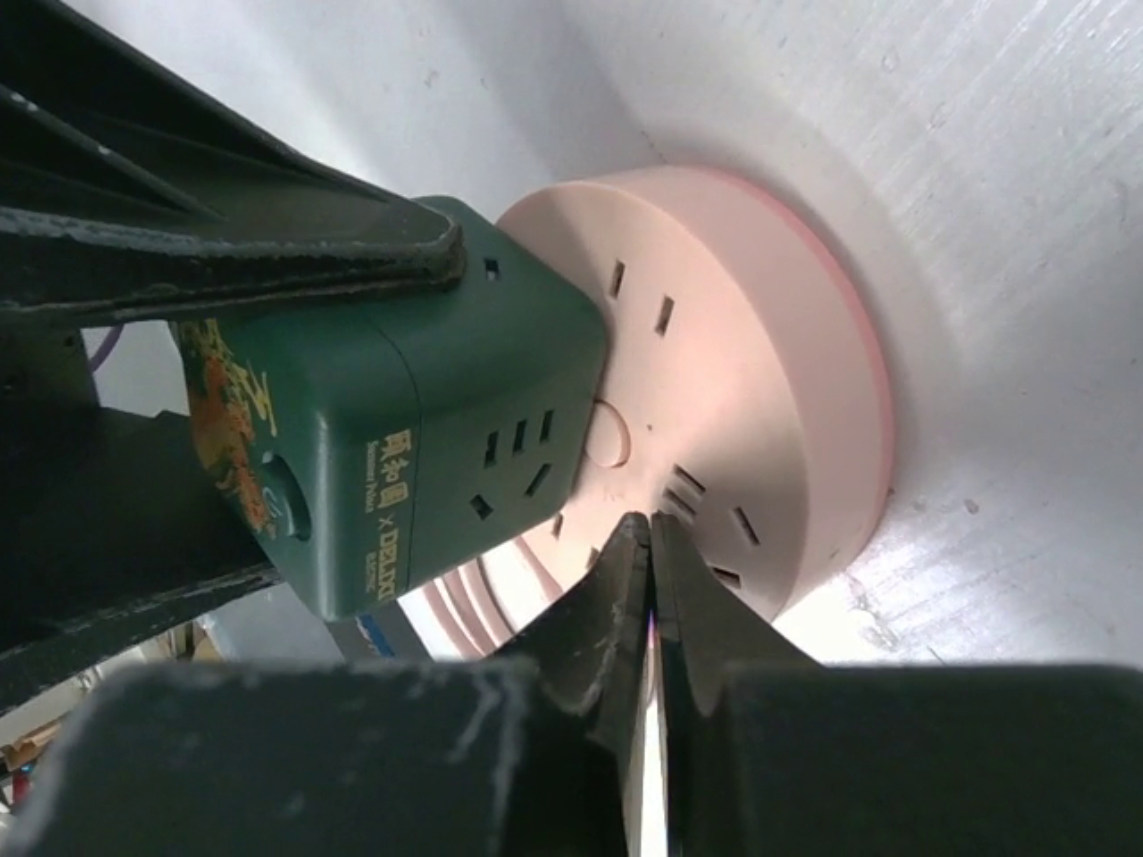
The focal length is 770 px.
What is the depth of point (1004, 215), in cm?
11.7
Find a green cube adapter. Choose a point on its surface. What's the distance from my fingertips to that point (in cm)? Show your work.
Where the fingertips would meet: pixel (655, 527), depth ≈ 14.9 cm
Green cube adapter: pixel (390, 411), depth ≈ 11.3 cm
Forward = object depth − fingertip depth = 11.3 − 14.9 = -3.6 cm
Right of the fingertips ≈ -3.9 cm
Down from the fingertips ≈ -2.1 cm
Total distance = √(forward² + right² + down²) = √((-3.6)² + (-3.9)² + (-2.1)²) = 5.7 cm
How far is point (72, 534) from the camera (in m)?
0.146
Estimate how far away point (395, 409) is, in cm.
11.3
